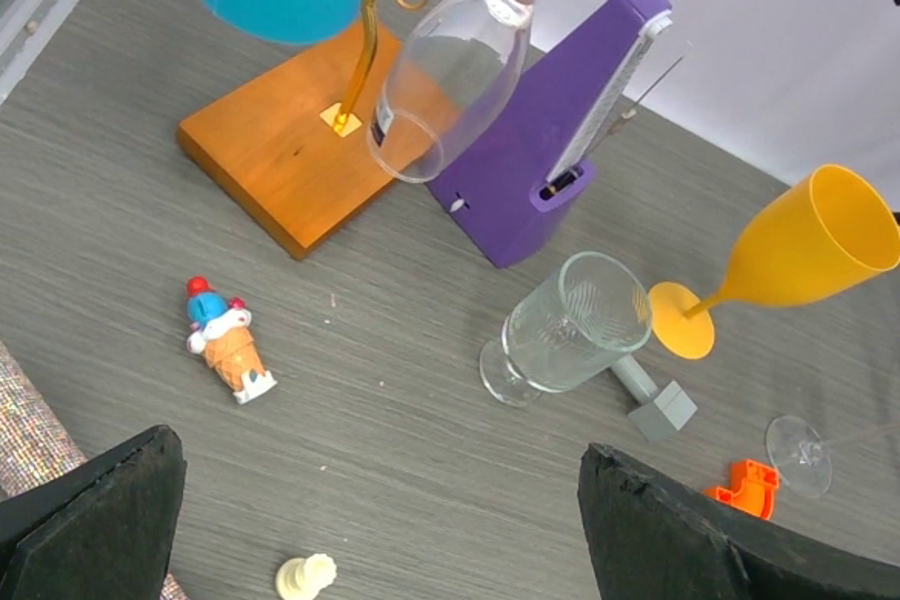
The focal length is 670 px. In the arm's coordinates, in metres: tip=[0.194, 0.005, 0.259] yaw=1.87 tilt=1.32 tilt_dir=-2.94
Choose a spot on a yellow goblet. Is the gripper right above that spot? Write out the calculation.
Yellow goblet: pixel (817, 242)
Where the gripper would land: (224, 586)
Error right in the picture ≈ 0.335 m
Error up in the picture ≈ 0.210 m
Picture right, in the arm's axes = (cos(yaw), sin(yaw)) = (cos(1.87), sin(1.87)) = (-0.295, 0.956)
Picture up, in the arm's axes = (-sin(yaw), cos(yaw)) = (-0.956, -0.295)
Move = error right × picture right + error up × picture up = 0.335 × (-0.295, 0.956) + 0.210 × (-0.956, -0.295) = (-0.300, 0.258) m
Target = tip + move = (0.194, 0.005) + (-0.300, 0.258) = (-0.106, 0.263) m
Distance to move = √((-0.300)² + 0.258²) = 0.396 m
Lined up (within 0.02 m)? 0.396 ≥ 0.02, so no
